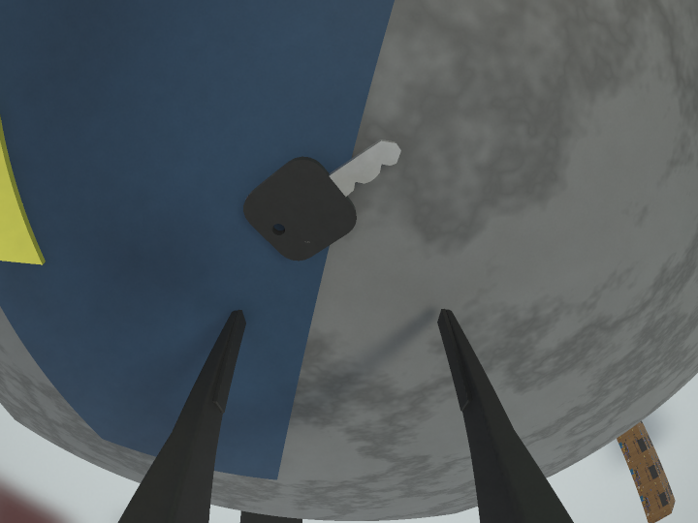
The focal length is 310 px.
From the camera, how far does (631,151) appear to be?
0.08 meters

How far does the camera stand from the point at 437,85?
2.81 inches

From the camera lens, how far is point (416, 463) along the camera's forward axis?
25.3 cm

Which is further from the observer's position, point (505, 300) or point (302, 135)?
point (505, 300)

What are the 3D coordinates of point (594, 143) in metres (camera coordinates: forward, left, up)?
(0.079, -0.085, 0.041)

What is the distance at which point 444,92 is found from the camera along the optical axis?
7.2cm

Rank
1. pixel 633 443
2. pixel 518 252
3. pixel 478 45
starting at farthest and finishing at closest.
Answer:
pixel 633 443 → pixel 518 252 → pixel 478 45

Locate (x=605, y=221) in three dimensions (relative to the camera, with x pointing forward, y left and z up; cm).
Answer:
(9.9, -10.7, 1.7)

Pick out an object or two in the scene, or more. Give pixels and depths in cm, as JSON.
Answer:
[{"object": "key", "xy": [313, 200], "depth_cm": 8.6}]

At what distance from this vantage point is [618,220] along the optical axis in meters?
0.10

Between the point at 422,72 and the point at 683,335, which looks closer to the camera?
the point at 422,72

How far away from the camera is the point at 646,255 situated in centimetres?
11.2

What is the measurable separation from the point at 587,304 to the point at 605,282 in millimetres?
15

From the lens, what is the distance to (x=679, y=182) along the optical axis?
86 millimetres

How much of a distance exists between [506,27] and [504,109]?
0.03 m

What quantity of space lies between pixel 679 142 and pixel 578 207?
0.07 m

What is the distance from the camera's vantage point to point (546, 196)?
92 mm
